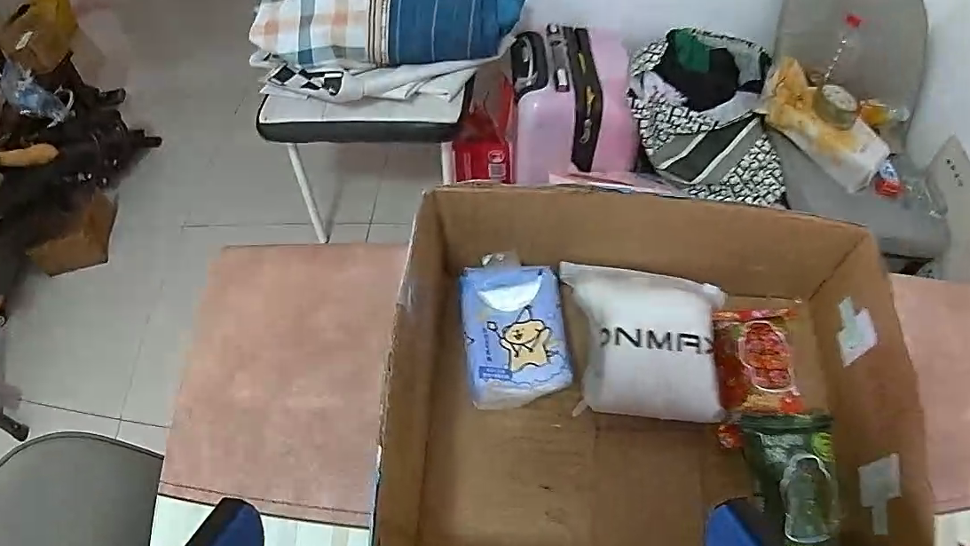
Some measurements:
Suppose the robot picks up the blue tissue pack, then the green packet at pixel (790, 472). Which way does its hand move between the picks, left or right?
right
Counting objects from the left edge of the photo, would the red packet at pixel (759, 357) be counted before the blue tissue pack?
no
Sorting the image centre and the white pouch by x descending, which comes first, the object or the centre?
the object
